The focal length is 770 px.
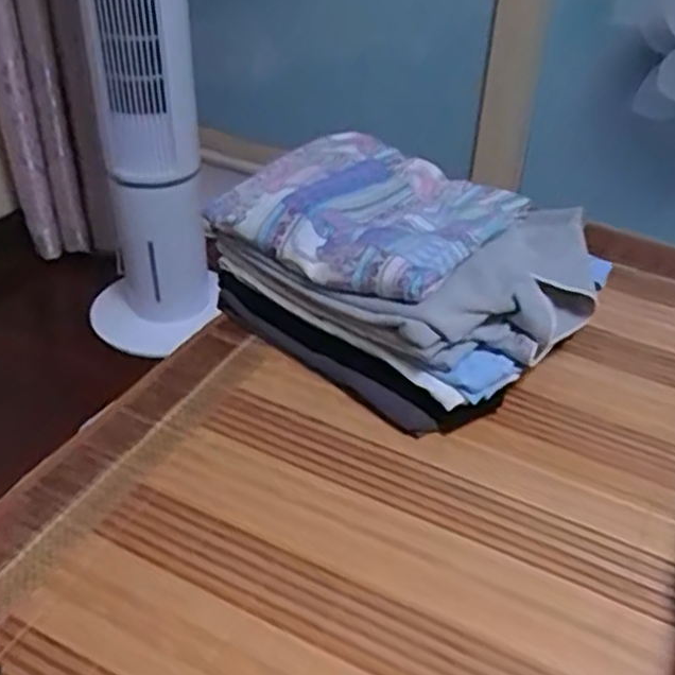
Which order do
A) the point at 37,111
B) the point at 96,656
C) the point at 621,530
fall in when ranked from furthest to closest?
the point at 37,111 > the point at 621,530 > the point at 96,656

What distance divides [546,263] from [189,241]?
1.082m

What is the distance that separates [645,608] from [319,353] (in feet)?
1.323

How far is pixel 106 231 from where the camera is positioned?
72.99 inches

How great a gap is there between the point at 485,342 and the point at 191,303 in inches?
44.76

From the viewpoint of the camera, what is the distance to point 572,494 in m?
0.710

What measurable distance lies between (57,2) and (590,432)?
1.429m

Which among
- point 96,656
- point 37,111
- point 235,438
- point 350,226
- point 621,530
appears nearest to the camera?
point 96,656

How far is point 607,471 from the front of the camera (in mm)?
734

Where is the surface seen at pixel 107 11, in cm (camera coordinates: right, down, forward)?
(-39.7, -56.5, 138.7)

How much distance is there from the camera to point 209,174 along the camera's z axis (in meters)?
2.050

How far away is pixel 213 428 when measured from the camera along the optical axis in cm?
76.8

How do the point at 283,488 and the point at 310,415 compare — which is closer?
the point at 283,488

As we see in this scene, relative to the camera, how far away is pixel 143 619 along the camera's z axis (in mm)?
594

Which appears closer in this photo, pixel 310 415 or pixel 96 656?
pixel 96 656

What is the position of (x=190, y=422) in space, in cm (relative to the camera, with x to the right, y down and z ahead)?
(-14.5, 8.5, 77.1)

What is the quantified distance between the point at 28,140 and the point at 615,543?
164.4cm

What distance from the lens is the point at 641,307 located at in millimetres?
961

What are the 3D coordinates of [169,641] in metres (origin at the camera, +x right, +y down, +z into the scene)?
(-0.126, 0.228, 0.580)

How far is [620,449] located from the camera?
75.8 cm

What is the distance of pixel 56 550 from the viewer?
2.087 feet

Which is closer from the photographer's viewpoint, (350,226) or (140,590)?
(140,590)

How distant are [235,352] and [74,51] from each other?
3.676 feet
